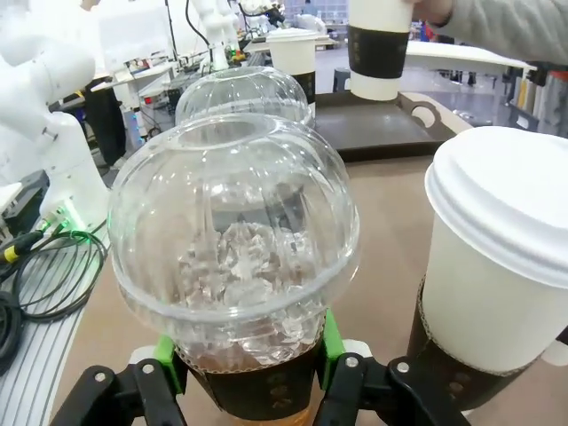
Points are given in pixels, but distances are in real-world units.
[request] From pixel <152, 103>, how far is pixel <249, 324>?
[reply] Approx. 280.3 cm.
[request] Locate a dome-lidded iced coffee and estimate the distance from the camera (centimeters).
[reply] <235, 257>, 8.2 cm
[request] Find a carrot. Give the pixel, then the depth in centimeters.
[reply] No carrot in view.
